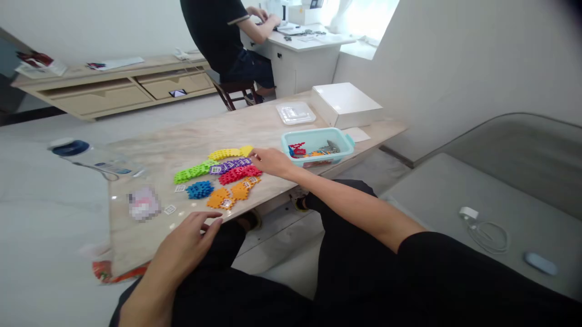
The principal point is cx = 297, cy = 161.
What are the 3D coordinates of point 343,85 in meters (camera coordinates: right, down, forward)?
(0.254, -0.562, 0.803)

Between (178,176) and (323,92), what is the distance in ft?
2.75

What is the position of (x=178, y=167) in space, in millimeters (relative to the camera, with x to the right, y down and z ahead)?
(-483, 36, 579)

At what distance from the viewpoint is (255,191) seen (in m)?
0.52

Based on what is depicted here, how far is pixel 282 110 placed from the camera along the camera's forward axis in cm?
83.0

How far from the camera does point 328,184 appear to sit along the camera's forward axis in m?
0.30

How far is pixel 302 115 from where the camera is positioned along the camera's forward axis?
0.80 m

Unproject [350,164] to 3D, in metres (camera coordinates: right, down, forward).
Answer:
(0.318, 0.032, 0.873)

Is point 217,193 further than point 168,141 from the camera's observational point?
No

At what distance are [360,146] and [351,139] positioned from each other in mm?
168

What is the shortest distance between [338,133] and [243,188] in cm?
45.4

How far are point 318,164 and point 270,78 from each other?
1110mm

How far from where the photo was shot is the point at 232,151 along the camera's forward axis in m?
0.62

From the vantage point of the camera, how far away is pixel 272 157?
0.37 m

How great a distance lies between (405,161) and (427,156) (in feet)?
0.78

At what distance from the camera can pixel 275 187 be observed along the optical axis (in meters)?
0.54

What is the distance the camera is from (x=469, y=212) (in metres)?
0.56

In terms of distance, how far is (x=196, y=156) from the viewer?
60.7cm

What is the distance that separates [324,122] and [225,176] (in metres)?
0.60
